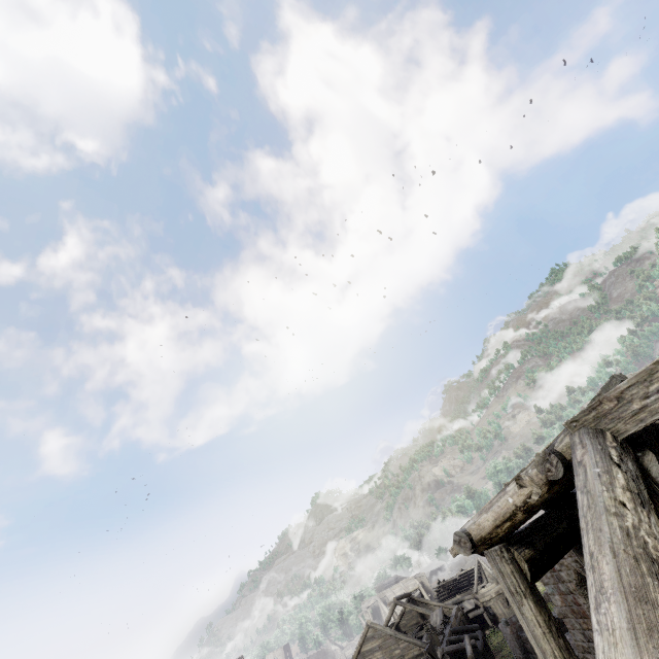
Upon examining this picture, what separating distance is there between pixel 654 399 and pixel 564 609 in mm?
21241

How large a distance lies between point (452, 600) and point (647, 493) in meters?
54.5

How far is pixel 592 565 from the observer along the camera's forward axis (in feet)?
7.65

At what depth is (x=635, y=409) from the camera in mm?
3287

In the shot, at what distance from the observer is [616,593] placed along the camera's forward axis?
204 cm

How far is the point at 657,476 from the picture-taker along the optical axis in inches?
129

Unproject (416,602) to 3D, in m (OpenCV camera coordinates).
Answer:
(9.76, 30.67, 36.97)

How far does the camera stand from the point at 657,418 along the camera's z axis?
3.16m

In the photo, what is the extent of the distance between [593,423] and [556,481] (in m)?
0.95

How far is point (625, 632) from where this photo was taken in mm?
1846

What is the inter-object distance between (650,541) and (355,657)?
33852 millimetres

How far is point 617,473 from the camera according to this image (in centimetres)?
291

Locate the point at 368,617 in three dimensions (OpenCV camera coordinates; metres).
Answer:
(6.54, 48.75, 55.81)

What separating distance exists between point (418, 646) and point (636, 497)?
3182 centimetres

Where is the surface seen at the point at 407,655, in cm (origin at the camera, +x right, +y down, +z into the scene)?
(586, 2457, 2484)

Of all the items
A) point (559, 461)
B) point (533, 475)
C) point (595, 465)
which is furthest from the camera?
point (533, 475)

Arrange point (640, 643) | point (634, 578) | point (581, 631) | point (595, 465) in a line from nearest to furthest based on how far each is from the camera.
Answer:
point (640, 643) → point (634, 578) → point (595, 465) → point (581, 631)

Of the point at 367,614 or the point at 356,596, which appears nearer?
the point at 367,614

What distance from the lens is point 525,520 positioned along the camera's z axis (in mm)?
4340

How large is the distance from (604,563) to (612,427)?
1690mm

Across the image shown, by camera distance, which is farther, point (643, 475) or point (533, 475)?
point (533, 475)

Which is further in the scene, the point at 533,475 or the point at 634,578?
the point at 533,475

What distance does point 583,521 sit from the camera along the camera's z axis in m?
2.72
